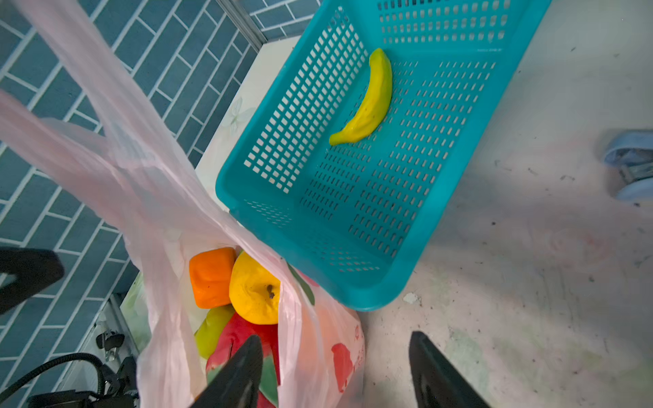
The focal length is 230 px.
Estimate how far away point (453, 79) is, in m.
0.295
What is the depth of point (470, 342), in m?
0.203
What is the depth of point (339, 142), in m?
0.341
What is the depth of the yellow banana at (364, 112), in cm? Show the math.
Physical size ≈ 12.1 cm
Endpoints: (350, 142), (389, 62)
Apparent size = √((389 - 350)² + (142 - 62)²) = 89 px
Depth = focal length × physical size / apparent size = 230 × 12.1 / 89 = 31.3 cm
